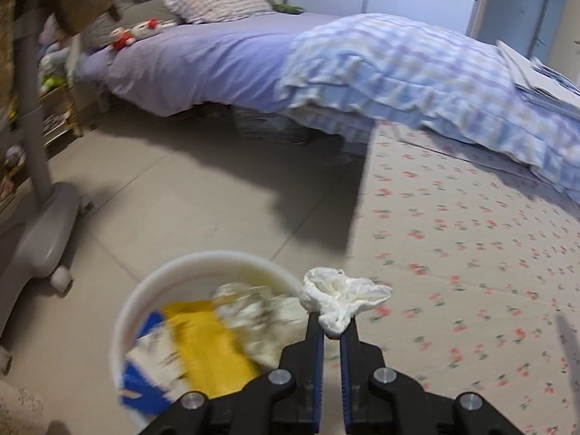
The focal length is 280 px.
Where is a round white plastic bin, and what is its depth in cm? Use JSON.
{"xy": [128, 303], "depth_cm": 19.1}
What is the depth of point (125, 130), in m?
0.928
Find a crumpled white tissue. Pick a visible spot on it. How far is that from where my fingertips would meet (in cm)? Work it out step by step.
Where the fingertips would meet: at (331, 325), depth ≈ 13.1 cm
Crumpled white tissue: at (343, 296), depth ≈ 12.6 cm
Ahead = object depth − fingertip depth = 12.6 − 13.1 = -0.5 cm
Right of the fingertips ≈ 0.6 cm
Down from the fingertips ≈ -1.5 cm
Straight-line distance = √(ahead² + right² + down²) = √((-0.5)² + 0.6² + (-1.5)²) = 1.7 cm
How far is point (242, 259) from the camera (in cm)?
24.7
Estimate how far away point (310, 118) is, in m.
0.558
